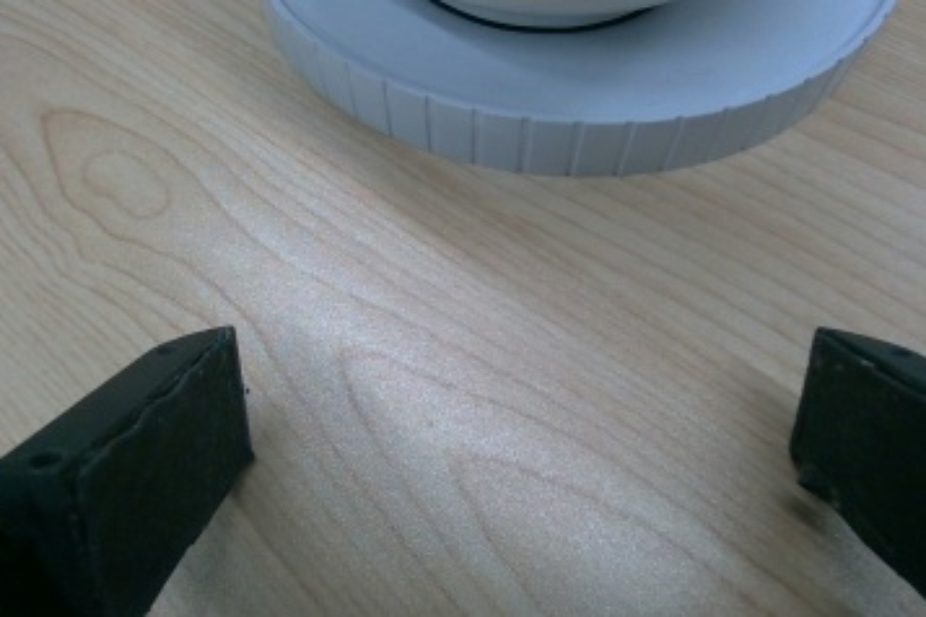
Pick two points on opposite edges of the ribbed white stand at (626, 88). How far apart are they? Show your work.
True size ≈ 11.6 cm
Opposite edges: (315, 88), (831, 88)
Apparent size = 831 - 315 = 516 px
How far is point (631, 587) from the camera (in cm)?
8.5
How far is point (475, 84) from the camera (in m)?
0.116
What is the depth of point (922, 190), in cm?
12.0
